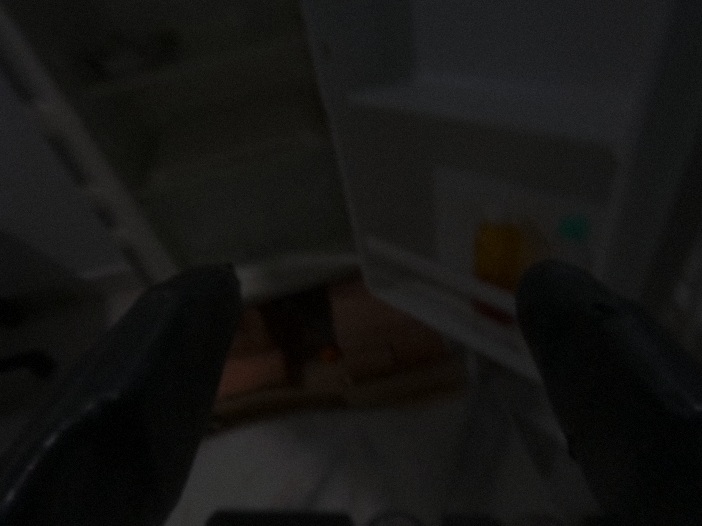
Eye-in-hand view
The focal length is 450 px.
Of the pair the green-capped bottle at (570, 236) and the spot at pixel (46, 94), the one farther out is the spot at pixel (46, 94).
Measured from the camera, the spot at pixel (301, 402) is 92 cm away.
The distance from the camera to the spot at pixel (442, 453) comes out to 82 cm.
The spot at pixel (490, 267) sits 57 cm from the camera.
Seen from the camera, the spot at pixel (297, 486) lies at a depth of 82 cm.
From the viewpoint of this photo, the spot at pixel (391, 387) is 89 cm away.
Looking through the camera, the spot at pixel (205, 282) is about 9 cm away.
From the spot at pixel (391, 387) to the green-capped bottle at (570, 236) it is 52 cm.
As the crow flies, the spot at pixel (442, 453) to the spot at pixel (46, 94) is 85 cm.
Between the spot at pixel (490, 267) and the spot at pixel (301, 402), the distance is 53 cm.
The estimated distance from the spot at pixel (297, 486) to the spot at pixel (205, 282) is 84 cm.
